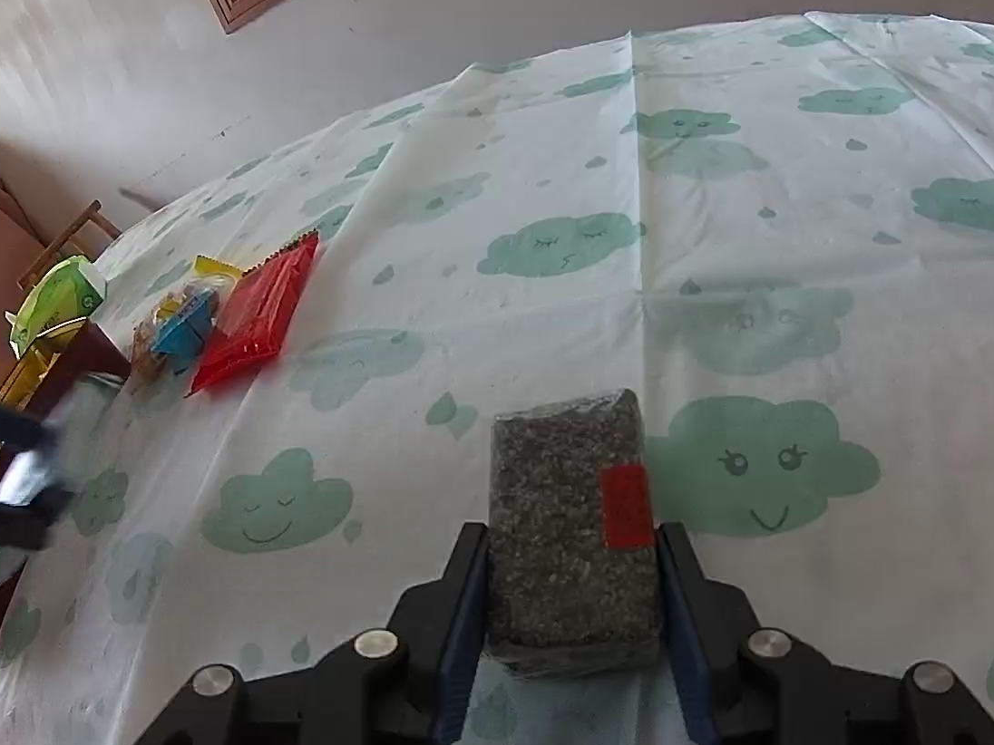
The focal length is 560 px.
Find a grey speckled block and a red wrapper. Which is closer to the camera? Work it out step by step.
Grey speckled block: pixel (569, 536), depth ≈ 11.2 cm
Red wrapper: pixel (256, 318), depth ≈ 24.1 cm
Comparison: 11.2 < 24.1
Closer: grey speckled block
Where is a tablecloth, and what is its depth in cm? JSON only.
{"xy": [945, 327], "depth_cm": 14.6}
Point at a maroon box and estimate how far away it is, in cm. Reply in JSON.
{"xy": [92, 345], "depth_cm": 26.5}
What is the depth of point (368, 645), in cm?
7.8
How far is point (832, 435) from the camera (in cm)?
13.6
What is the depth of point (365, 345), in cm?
22.0
